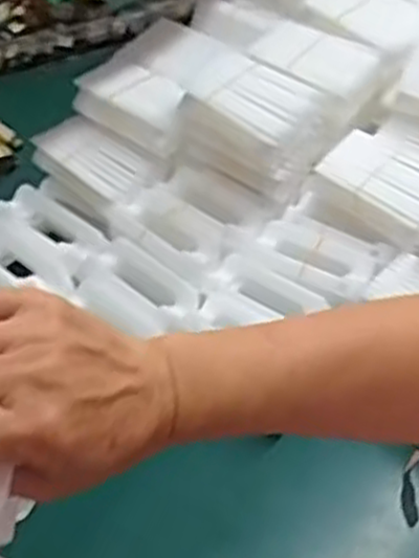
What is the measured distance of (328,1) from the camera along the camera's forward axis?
856 millimetres

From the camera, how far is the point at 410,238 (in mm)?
737

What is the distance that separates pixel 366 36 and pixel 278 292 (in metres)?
0.279

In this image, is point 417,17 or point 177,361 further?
point 417,17

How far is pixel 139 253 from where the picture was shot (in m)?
0.789

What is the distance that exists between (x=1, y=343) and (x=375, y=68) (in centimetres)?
58.5

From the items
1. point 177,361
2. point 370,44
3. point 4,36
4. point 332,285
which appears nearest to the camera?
point 177,361

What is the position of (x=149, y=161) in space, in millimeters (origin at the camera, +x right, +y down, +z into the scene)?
(-61, -119, 847)

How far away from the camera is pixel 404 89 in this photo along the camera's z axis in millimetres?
785

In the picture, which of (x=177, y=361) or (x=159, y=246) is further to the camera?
(x=159, y=246)

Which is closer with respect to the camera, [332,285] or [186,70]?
[332,285]

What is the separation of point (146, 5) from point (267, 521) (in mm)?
787

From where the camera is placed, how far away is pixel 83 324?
35.0 cm

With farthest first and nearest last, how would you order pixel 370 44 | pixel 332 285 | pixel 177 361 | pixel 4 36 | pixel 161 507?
pixel 4 36 → pixel 370 44 → pixel 332 285 → pixel 161 507 → pixel 177 361

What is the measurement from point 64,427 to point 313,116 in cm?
53.6

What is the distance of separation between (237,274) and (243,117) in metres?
0.145

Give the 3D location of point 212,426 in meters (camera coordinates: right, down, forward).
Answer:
(0.001, 0.069, 0.375)

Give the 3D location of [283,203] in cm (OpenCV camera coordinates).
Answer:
(7.2, -7.3, 79.9)

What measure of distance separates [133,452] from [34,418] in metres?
0.057

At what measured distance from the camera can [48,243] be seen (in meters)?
0.833

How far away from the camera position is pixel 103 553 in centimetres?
63.7

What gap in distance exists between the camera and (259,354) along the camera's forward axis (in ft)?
1.234

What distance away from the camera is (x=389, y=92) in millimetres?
833
